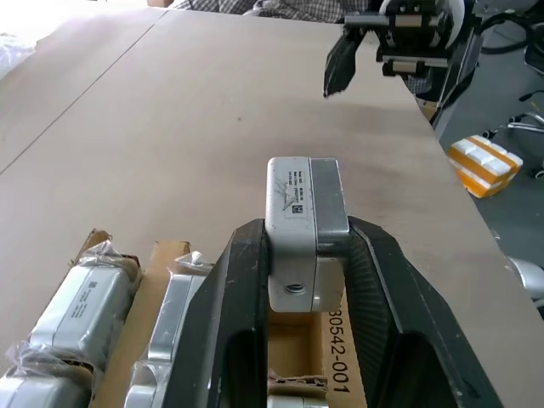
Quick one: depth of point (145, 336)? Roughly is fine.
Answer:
141 mm
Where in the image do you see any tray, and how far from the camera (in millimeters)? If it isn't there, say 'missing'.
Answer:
(299, 360), 166 mm
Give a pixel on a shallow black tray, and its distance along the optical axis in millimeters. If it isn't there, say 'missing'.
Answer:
missing
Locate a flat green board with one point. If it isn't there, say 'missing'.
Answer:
missing
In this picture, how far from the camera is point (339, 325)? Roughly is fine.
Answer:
150 mm
